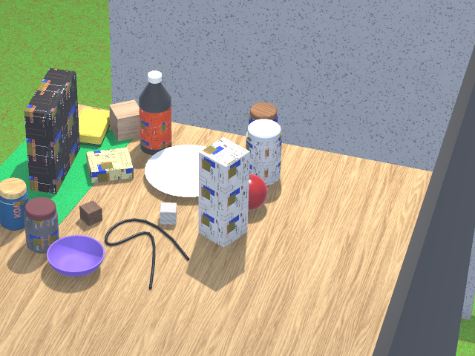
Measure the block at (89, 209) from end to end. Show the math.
Actual span ≈ 4.2 cm
Edge pixels: (86, 203), (95, 222)
Span in the image = √((95 − 86)² + (222 − 203)²) = 21 px
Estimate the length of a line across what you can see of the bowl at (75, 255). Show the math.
Actual span ≈ 11.1 cm
Edge pixels: (47, 255), (104, 255)
Span in the image = 104 − 47 = 57 px
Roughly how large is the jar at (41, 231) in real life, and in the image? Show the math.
Actual span ≈ 11.1 cm
Edge pixels: (39, 197), (43, 252)
Span in the image = √((43 − 39)² + (252 − 197)²) = 55 px
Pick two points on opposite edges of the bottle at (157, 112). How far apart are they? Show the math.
Actual span ≈ 6.8 cm
Edge pixels: (139, 112), (171, 112)
Span in the image = 171 − 139 = 32 px
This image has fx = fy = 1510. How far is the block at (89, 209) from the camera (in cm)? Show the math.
Distance from the camera = focal length × actual span / span in the image = 1510 × 4.2 / 21 = 302.0 cm
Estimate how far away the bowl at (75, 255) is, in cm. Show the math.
Distance from the camera = focal length × actual span / span in the image = 1510 × 11.1 / 57 = 294.1 cm
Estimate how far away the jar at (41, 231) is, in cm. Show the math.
Distance from the camera = focal length × actual span / span in the image = 1510 × 11.1 / 55 = 304.7 cm
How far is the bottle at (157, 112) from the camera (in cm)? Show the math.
Distance from the camera = focal length × actual span / span in the image = 1510 × 6.8 / 32 = 320.9 cm
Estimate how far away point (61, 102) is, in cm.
309.2
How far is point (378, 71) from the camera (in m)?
3.522
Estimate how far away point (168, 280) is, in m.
2.944
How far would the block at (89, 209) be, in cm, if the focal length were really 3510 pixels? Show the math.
Distance from the camera = focal length × actual span / span in the image = 3510 × 4.2 / 21 = 702.0 cm
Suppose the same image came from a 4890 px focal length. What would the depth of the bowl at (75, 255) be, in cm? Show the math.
Distance from the camera = focal length × actual span / span in the image = 4890 × 11.1 / 57 = 952.3 cm
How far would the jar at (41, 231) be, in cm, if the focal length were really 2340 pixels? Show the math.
Distance from the camera = focal length × actual span / span in the image = 2340 × 11.1 / 55 = 472.3 cm
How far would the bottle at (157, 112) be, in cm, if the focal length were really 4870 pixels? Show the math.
Distance from the camera = focal length × actual span / span in the image = 4870 × 6.8 / 32 = 1034.9 cm
